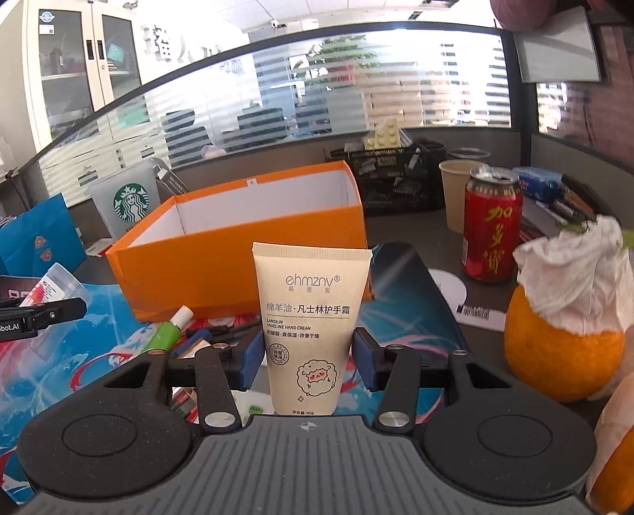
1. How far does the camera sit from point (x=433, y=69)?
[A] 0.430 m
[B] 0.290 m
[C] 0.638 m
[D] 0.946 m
[A] 0.430 m
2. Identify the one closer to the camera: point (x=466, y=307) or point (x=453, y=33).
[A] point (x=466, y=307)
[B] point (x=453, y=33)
[A] point (x=466, y=307)
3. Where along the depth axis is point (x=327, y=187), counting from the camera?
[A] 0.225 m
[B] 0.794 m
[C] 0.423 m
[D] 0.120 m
[C] 0.423 m
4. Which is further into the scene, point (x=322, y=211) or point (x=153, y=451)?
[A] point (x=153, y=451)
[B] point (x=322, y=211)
[B] point (x=322, y=211)
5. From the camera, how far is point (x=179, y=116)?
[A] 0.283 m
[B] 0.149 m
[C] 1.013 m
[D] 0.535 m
[D] 0.535 m
